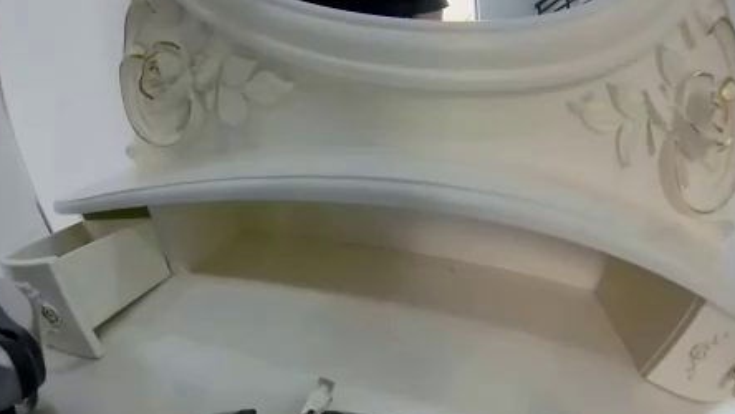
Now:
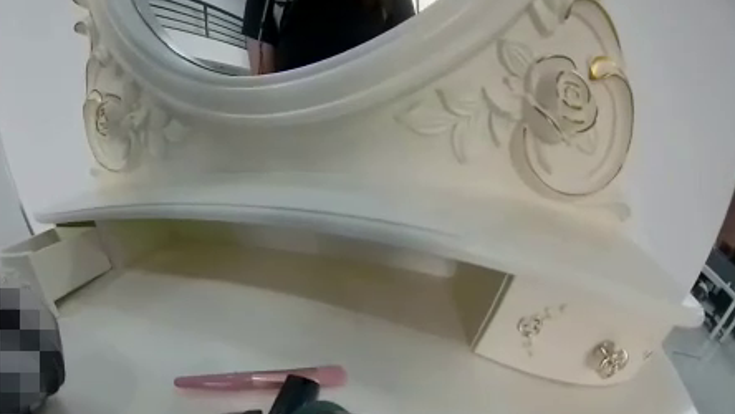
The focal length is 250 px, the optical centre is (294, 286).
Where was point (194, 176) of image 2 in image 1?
[288, 150]
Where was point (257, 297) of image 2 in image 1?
[418, 321]
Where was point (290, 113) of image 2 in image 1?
[456, 75]
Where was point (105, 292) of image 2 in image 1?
[169, 312]
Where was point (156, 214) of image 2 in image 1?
[294, 195]
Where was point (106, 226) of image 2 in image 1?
[165, 213]
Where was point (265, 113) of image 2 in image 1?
[421, 70]
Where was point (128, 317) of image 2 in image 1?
[225, 356]
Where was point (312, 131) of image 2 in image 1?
[474, 103]
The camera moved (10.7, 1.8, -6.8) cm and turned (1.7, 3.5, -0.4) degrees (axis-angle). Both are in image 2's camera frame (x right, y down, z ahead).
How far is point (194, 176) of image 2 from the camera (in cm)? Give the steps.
Same point in image 1: (288, 150)
Lens distortion: too large to triangulate
Depth by eye ≈ 28.6 cm
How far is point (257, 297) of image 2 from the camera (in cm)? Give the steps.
Same point in image 1: (418, 321)
Lens distortion: too large to triangulate
Depth by eye ≈ 22.8 cm
